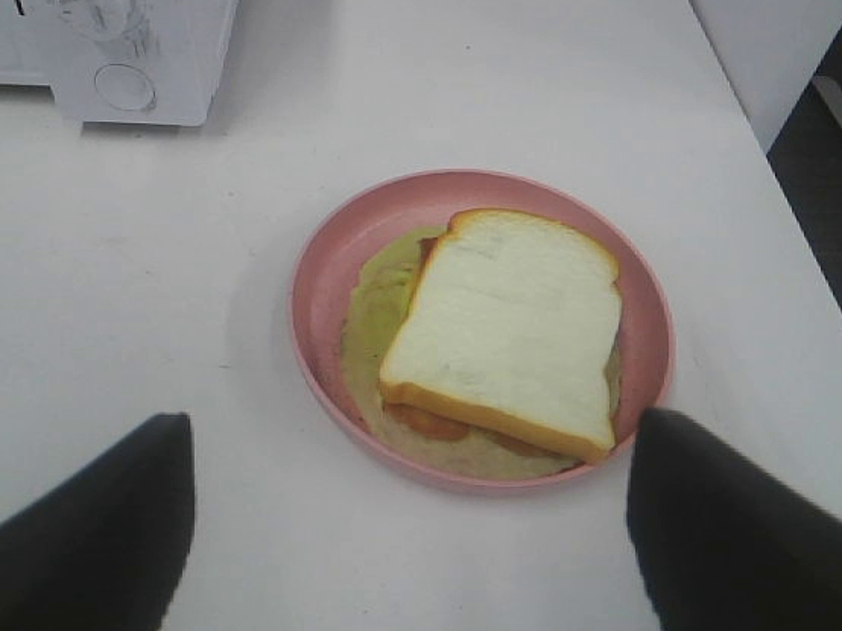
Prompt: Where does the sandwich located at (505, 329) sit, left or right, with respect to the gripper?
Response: right

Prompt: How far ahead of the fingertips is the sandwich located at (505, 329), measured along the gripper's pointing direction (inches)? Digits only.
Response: 9.4

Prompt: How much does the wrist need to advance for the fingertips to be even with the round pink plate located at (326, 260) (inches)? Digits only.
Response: 12.3

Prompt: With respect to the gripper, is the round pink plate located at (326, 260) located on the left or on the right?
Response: left

